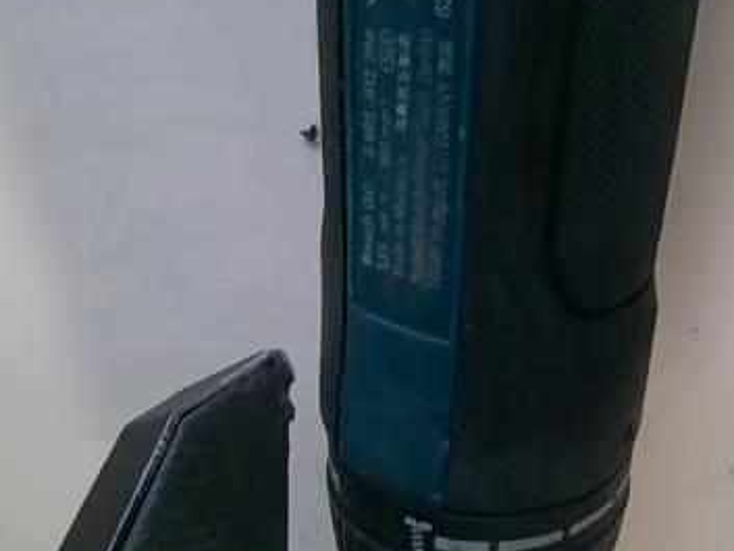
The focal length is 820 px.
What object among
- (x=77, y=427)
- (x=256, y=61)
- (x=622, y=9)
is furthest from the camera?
(x=77, y=427)

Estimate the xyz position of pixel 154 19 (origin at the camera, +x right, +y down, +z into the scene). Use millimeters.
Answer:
(-26, -31, 104)

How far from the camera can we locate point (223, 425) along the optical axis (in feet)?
0.31

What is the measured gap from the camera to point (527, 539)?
8.8 centimetres

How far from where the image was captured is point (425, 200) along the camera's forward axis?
0.07 metres

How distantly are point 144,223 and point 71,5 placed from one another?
0.03m

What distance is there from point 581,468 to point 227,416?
0.133ft

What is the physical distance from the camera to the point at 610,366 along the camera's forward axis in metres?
0.08

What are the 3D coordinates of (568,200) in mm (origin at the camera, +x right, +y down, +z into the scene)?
(18, -7, 72)

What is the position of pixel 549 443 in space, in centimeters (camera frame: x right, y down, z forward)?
(1.9, 1.8, 8.3)

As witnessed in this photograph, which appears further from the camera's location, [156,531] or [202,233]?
[202,233]

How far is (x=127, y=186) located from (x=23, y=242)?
0.91 inches

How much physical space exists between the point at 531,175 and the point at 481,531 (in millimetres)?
40

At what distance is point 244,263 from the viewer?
116mm

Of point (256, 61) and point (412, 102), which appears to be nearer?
point (412, 102)

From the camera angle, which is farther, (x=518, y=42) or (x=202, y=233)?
(x=202, y=233)

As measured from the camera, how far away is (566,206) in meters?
0.07

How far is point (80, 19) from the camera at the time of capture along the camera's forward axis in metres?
0.11

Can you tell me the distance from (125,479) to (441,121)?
0.147 ft

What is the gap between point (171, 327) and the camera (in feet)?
0.41

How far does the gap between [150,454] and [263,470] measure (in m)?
0.02

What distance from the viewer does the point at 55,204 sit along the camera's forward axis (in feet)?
0.41

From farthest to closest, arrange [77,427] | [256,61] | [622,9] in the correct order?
[77,427] > [256,61] > [622,9]
